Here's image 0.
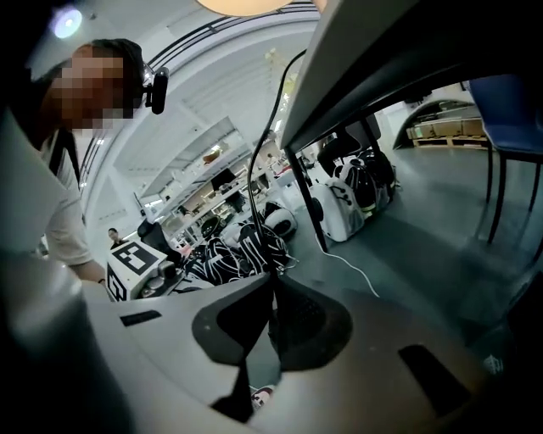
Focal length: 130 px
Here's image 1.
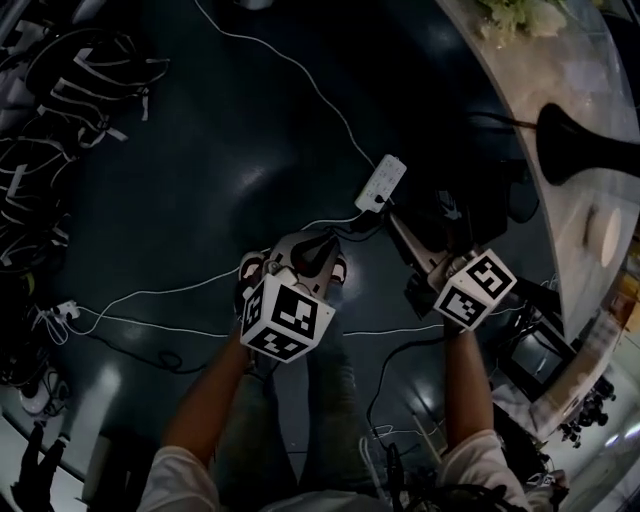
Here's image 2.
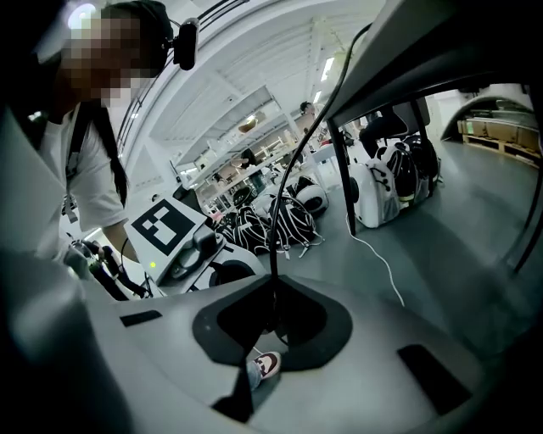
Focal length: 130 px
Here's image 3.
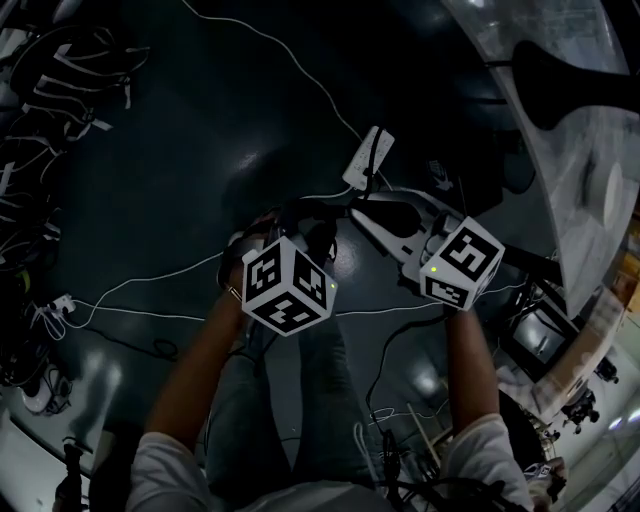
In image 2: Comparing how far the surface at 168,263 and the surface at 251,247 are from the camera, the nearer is the surface at 168,263.
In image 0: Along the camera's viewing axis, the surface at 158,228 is 142 cm out.
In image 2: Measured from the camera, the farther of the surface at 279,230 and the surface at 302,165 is the surface at 302,165.
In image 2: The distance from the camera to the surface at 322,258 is 81 cm.
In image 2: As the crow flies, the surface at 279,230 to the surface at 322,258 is 40 cm.
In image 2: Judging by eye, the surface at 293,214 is 94 cm from the camera.
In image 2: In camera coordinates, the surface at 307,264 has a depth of 83 cm.
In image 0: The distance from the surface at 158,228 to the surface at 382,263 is 237 cm.
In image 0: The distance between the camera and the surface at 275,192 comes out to 175 cm.
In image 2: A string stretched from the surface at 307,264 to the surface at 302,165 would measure 148 cm.
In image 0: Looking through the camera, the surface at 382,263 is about 53 cm away.
